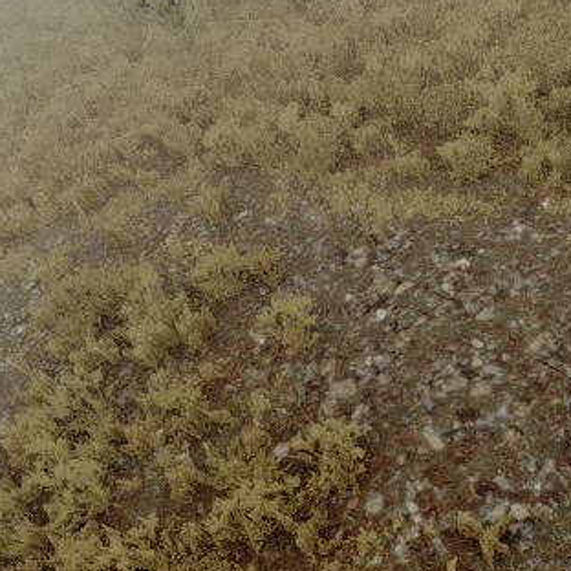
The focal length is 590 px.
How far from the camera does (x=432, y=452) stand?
15.5 feet

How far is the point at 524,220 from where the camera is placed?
20.9ft

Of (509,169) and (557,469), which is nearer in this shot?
(557,469)

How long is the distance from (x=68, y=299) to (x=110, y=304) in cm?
48

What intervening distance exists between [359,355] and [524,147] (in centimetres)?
353

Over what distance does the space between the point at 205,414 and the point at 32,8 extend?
583 inches

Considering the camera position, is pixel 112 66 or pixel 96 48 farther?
pixel 96 48

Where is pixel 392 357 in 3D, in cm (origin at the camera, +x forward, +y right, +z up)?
(566, 108, -73)

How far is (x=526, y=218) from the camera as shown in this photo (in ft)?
20.9

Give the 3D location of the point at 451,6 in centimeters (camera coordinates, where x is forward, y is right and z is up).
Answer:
(1032, 283, 449)

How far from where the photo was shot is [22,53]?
52.9ft

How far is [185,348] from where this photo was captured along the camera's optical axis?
6896 millimetres

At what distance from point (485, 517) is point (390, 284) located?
9.53ft

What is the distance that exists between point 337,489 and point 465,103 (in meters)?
5.30

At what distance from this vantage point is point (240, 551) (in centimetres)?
475

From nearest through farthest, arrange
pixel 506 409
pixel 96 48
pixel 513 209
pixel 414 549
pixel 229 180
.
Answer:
pixel 414 549 → pixel 506 409 → pixel 513 209 → pixel 229 180 → pixel 96 48

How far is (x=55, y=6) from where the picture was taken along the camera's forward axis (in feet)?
55.5

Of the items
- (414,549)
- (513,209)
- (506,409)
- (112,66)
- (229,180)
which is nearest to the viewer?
(414,549)

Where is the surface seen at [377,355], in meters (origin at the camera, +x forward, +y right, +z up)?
(5.74, 0.94, -0.72)

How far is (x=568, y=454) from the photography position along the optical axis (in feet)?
13.9

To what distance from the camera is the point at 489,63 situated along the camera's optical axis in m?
8.19

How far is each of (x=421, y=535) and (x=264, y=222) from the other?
4935 millimetres

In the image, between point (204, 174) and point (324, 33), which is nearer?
point (204, 174)
